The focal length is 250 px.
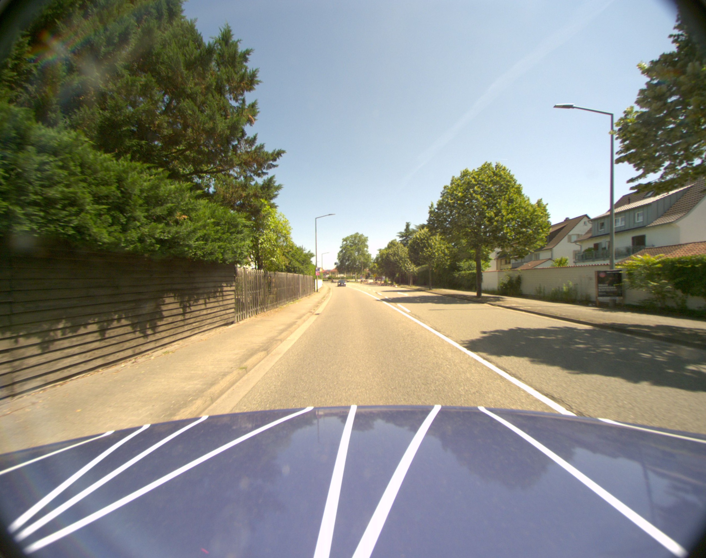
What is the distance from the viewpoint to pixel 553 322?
30.1ft

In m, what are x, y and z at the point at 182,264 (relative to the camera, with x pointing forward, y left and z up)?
(4.80, 3.33, 0.33)

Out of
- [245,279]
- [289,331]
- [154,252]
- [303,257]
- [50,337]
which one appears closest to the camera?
[50,337]

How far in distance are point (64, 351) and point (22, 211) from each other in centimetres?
204

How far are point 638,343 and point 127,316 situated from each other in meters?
11.3

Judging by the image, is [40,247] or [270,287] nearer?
[40,247]

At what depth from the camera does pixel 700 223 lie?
21.6 meters

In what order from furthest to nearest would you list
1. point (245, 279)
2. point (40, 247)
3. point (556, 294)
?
point (556, 294) → point (245, 279) → point (40, 247)

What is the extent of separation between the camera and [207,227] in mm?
5682

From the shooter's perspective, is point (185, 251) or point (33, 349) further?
point (185, 251)

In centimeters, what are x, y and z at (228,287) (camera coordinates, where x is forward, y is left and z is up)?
(764, 390, -19)

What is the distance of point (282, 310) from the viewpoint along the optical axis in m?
12.5

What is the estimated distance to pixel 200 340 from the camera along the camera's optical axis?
6.41 metres

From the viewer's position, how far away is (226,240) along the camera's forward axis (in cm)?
612

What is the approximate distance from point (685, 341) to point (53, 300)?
13071 mm

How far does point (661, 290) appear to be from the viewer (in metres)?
8.85

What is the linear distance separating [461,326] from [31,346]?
10.1 meters

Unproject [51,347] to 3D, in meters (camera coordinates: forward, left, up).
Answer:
(3.34, 4.08, -0.88)

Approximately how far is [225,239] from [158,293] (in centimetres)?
195

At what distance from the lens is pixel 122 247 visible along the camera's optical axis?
3568 mm

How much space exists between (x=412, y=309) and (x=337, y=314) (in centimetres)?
477

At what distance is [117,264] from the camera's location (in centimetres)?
419
